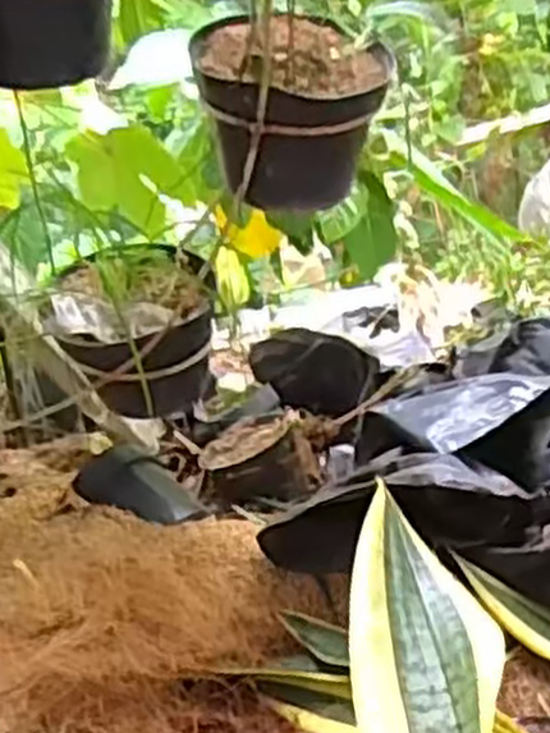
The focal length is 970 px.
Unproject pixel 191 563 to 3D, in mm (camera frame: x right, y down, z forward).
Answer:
(-91, 215, 1041)

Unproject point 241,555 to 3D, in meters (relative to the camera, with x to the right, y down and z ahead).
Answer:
(-0.037, 0.210, 1.054)

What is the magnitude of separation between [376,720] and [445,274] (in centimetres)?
140.0

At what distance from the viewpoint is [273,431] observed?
1.251 m

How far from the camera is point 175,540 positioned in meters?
1.055

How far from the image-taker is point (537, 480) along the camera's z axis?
3.408ft

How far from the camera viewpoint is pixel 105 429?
4.177 feet

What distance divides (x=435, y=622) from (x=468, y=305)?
4.294 ft

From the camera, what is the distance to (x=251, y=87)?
2.868 ft

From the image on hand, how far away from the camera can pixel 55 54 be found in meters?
0.918

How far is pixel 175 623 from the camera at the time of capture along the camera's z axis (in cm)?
91.1

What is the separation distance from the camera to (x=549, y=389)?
1089mm

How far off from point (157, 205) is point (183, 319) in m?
0.426

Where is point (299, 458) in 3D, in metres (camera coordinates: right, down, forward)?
(0.033, 0.121, 1.253)

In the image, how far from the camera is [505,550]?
3.334ft
